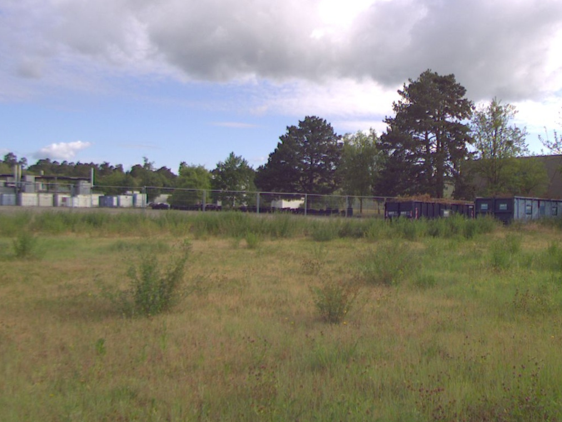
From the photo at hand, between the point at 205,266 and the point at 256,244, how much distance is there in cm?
463

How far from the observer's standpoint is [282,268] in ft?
38.2

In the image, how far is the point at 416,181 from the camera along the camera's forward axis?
6770 cm

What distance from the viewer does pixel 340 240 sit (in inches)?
692

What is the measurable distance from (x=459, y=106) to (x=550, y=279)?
213 feet

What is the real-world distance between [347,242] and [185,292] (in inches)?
408

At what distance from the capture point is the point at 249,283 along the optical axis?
9.82m

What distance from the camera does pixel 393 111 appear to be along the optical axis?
6921 centimetres

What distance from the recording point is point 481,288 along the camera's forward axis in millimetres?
8775

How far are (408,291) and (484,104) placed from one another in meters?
60.3

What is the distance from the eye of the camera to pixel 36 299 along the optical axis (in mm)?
8287

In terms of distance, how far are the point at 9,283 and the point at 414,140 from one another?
59398mm

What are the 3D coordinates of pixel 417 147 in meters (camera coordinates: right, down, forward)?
(16.72, -7.44, 65.82)

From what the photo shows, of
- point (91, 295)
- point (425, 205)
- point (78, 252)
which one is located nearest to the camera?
point (91, 295)

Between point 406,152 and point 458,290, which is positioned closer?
point 458,290

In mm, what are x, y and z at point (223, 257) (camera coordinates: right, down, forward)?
(-1389, 1122, 14102)

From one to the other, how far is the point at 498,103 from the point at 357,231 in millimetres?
54655

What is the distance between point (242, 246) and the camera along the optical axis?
1630cm

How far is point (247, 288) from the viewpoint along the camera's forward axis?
9115 millimetres

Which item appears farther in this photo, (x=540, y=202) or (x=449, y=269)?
(x=540, y=202)

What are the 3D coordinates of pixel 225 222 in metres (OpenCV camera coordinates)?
(-2.01, 0.43, 21.07)

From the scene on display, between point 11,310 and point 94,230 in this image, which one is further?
point 94,230

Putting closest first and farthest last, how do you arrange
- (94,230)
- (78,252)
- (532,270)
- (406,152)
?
(532,270), (78,252), (94,230), (406,152)
